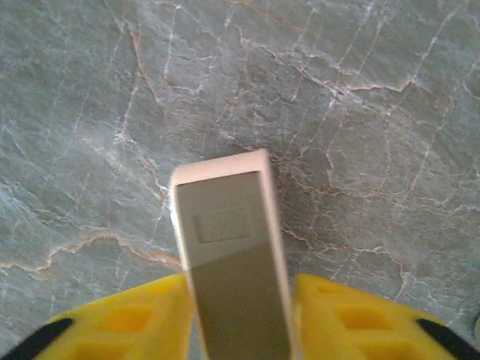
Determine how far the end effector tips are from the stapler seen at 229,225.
2.6 cm, roughly.
